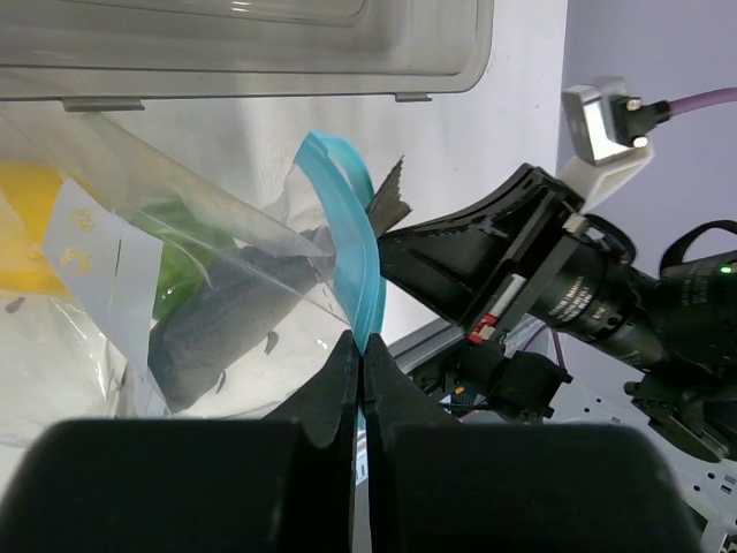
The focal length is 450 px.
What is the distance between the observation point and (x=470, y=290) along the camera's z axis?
27.1cm

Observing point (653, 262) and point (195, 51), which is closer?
point (195, 51)

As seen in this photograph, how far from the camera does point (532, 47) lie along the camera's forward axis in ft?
1.891

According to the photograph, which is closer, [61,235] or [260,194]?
[61,235]

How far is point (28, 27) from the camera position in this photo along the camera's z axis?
0.256 metres

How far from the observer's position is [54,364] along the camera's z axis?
0.299 meters

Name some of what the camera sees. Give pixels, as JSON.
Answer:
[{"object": "teal zipper", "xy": [351, 230]}]

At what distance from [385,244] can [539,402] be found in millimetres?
358

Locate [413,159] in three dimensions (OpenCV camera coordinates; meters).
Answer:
(0.048, -0.132, 0.488)

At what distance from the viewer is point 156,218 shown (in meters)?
0.270

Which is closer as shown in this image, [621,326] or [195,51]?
[621,326]

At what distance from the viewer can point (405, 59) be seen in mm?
445

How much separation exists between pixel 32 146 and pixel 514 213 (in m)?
0.277

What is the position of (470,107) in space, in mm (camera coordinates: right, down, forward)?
(118, -204, 528)

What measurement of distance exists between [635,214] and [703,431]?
20.70 inches

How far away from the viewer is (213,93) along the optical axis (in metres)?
0.248

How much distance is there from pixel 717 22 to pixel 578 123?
517 millimetres

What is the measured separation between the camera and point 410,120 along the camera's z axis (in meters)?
0.471
